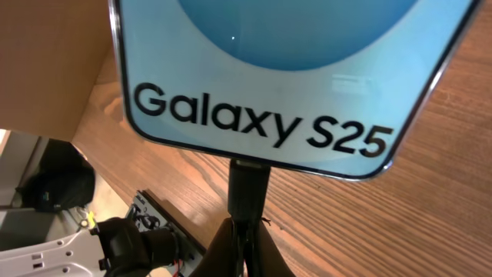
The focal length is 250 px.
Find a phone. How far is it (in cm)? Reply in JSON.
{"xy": [286, 84], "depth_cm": 5.6}
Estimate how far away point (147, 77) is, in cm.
6.1
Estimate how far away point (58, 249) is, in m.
0.288
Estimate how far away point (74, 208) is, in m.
2.206
